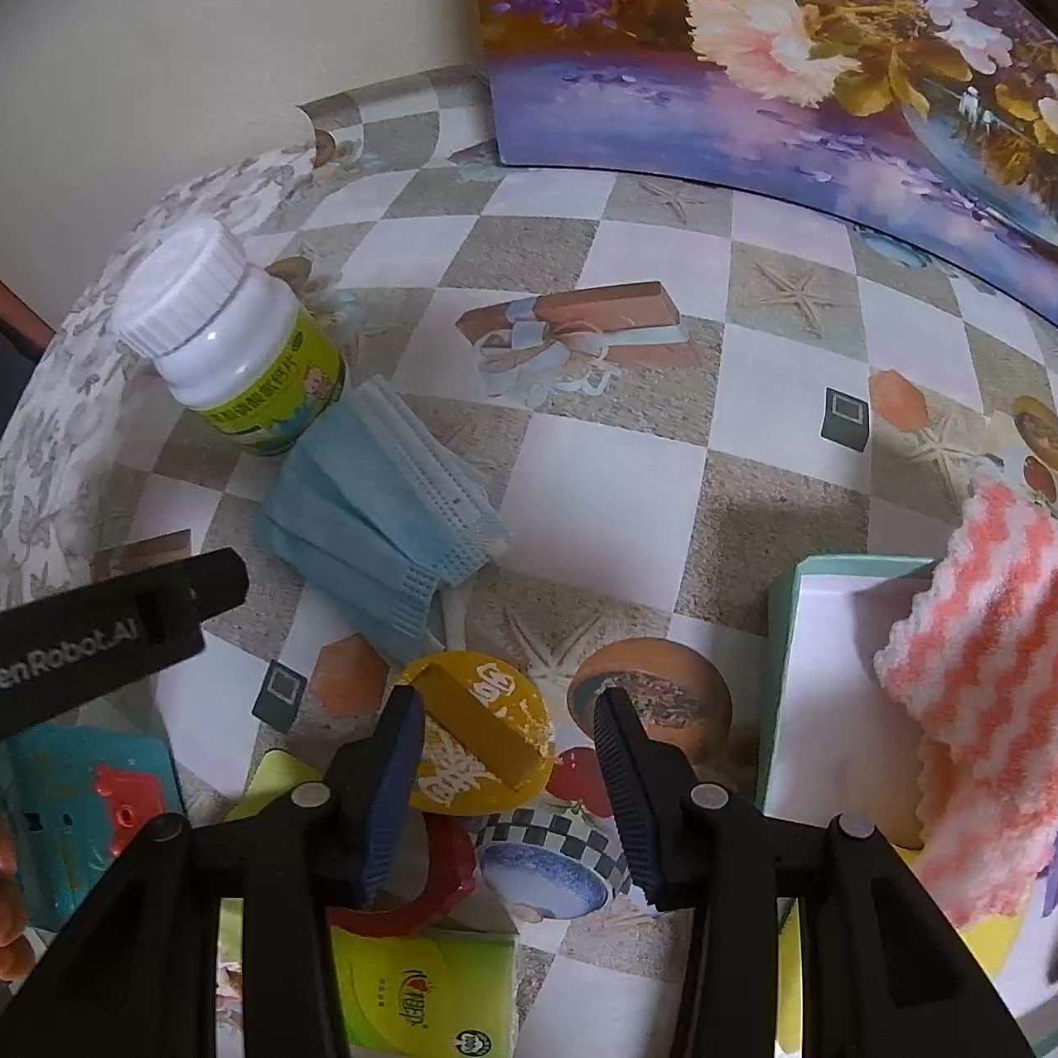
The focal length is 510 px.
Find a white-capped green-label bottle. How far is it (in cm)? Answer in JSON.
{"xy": [230, 346], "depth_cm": 13.8}
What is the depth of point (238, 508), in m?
0.208
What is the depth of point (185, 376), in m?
0.139
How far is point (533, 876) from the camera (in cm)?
14.3
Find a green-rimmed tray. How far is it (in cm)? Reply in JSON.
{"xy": [781, 669], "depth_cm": 11.7}
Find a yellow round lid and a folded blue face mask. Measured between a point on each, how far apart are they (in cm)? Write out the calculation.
Yellow round lid: pixel (479, 744), depth: about 13.6 cm
Folded blue face mask: pixel (379, 520), depth: about 16.5 cm
Difference in the image plane: about 7.3 cm
Depth difference = 16.5 - 13.6 = 2.9 cm
Total distance = sqrt(difference in the image plane^2 + depth difference^2) = sqrt(7.3^2 + 2.9^2) = 7.9 cm
